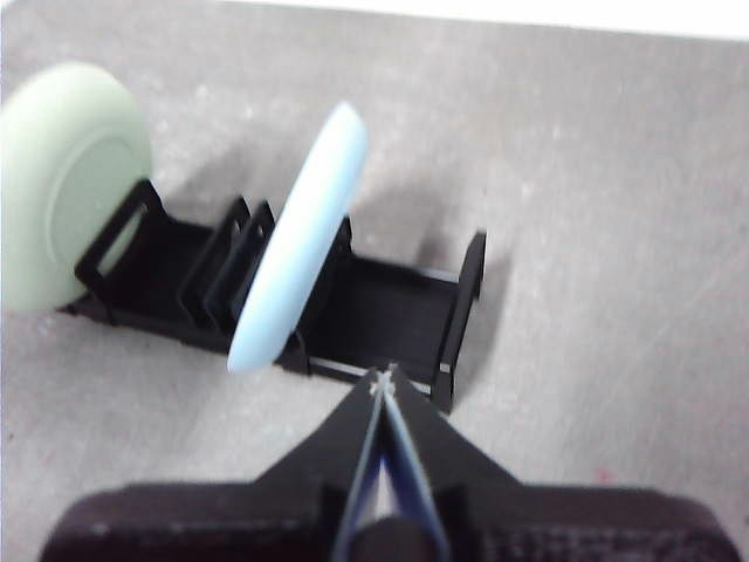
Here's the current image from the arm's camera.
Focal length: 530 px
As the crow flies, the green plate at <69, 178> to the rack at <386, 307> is 25.6 centimetres.
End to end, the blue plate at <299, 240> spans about 17.4 centimetres.
